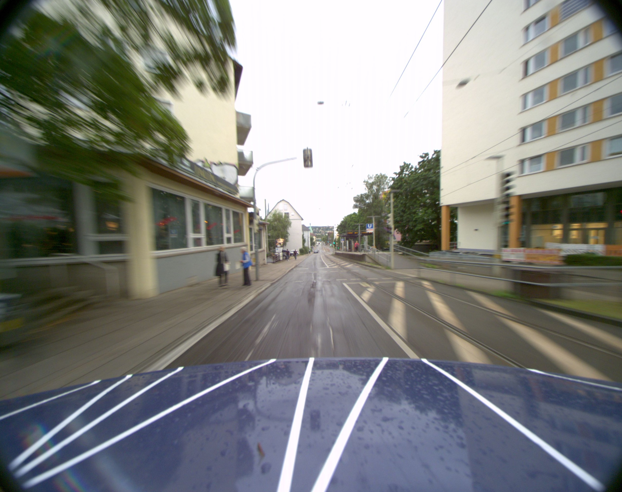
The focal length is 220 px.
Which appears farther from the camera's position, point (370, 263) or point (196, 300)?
point (370, 263)

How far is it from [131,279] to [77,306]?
4.02 feet

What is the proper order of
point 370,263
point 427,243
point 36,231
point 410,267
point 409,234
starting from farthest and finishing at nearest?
point 427,243 > point 409,234 > point 370,263 > point 410,267 > point 36,231

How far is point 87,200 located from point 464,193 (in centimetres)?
2809

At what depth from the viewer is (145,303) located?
21.3 ft

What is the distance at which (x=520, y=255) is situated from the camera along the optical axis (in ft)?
50.6

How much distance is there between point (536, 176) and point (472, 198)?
4923 mm

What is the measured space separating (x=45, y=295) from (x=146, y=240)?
2.53 meters

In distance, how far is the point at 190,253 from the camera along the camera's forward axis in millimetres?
9172

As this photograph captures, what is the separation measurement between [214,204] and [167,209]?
10.0ft

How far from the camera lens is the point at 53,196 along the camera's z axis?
2.66m

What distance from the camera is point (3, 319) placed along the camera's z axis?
3171 millimetres

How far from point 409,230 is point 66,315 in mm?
40389

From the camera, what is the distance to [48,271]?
5684 mm

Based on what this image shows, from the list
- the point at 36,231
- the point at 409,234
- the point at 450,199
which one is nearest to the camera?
the point at 36,231

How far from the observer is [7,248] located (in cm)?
273

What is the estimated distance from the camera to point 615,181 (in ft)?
46.8

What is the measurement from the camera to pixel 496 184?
20328 mm

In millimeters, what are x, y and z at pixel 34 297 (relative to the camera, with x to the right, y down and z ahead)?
(-6868, 1212, 5409)

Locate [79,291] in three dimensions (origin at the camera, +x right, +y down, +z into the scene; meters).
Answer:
(-6.32, 1.16, 5.93)

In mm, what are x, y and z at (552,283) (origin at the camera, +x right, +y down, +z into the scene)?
(5719, 828, 5206)

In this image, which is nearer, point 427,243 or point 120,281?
point 120,281

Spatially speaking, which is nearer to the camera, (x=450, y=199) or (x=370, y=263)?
(x=370, y=263)
